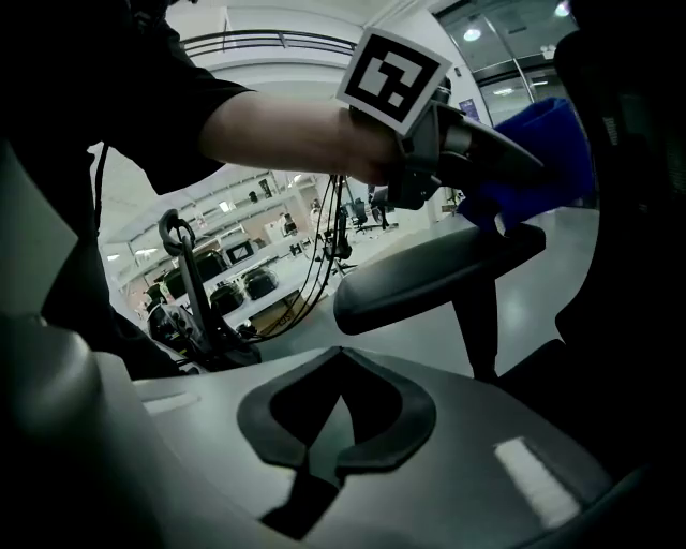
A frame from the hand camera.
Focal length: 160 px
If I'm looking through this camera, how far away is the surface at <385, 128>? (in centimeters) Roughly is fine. roughly 12 cm
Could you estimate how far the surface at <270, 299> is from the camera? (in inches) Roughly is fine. roughly 54 in
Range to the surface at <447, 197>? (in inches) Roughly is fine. roughly 113 in
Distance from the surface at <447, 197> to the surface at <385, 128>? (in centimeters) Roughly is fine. roughly 374 cm
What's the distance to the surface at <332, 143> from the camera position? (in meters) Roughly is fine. roughly 0.13 m
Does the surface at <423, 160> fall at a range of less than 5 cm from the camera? no
